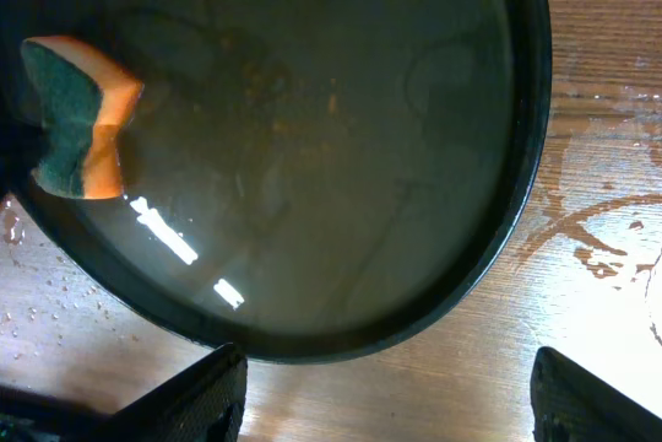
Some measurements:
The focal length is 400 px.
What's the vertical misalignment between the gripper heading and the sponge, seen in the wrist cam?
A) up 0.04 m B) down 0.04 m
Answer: A
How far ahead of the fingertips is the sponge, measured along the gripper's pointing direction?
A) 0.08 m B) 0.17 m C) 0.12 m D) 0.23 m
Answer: B
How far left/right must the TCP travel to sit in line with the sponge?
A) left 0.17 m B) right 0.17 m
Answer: A
